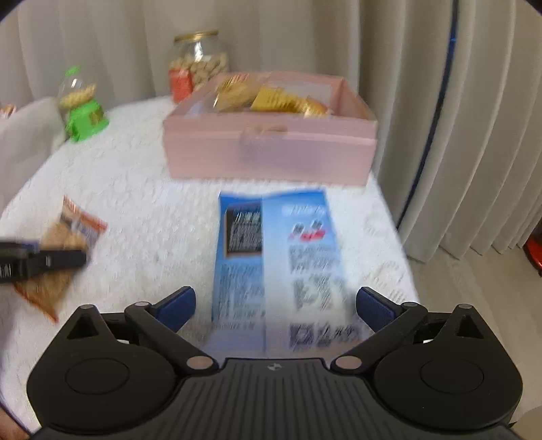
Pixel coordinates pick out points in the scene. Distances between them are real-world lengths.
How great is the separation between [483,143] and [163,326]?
0.736 meters

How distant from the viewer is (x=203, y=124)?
0.677ft

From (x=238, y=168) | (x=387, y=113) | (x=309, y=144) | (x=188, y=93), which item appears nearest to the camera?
(x=309, y=144)

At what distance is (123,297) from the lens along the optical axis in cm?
15.2

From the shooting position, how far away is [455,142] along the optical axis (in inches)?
18.78

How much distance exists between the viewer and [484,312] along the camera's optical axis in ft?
2.104

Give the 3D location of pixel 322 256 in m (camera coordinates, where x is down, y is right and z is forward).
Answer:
(0.019, 0.032, 0.175)

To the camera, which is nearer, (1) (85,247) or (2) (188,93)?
(1) (85,247)

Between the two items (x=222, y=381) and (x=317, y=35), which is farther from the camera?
(x=317, y=35)

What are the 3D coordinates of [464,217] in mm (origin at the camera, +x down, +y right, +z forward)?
(-41, 642, 685)

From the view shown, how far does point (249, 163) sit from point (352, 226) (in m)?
0.111

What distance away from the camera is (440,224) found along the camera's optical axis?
67.3cm

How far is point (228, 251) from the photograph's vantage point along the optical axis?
0.177m

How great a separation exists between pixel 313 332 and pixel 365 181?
0.158 metres

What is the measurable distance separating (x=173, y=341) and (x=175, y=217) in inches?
6.38

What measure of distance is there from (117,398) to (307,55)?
585 mm

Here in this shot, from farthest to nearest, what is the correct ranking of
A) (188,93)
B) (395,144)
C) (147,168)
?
(395,144) → (188,93) → (147,168)

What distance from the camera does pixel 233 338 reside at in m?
0.136

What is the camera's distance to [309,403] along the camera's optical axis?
0.043m

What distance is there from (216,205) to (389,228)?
150mm

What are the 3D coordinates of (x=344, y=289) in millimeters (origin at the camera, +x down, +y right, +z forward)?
(40, 45, 159)

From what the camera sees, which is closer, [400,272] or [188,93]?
[400,272]

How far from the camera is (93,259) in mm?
175
